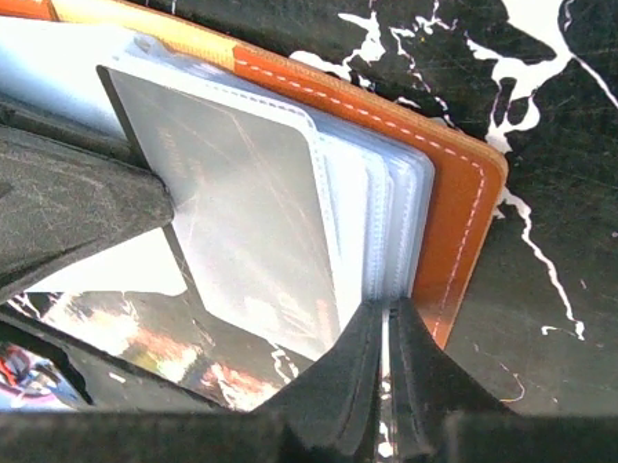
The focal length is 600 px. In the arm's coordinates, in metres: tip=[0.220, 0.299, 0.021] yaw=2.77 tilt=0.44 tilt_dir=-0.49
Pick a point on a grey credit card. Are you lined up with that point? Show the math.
Grey credit card: pixel (231, 156)
Going straight down, the gripper lands at: (400, 280)
Error right in the image ≈ -0.035 m
Error up in the image ≈ 0.039 m
Image right, in the arm's axes = (cos(yaw), sin(yaw)) = (cos(2.77), sin(2.77)) = (-0.932, 0.363)
Image up, in the arm's axes = (-sin(yaw), cos(yaw)) = (-0.363, -0.932)
Move = error right × image right + error up × image up = -0.035 × (-0.932, 0.363) + 0.039 × (-0.363, -0.932) = (0.018, -0.049) m
Target = tip + move = (0.220, 0.299) + (0.018, -0.049) = (0.238, 0.250) m
Length of the move = √(0.018² + (-0.049)²) = 0.052 m
Lined up (within 0.02 m)? 0.052 ≥ 0.02, so no
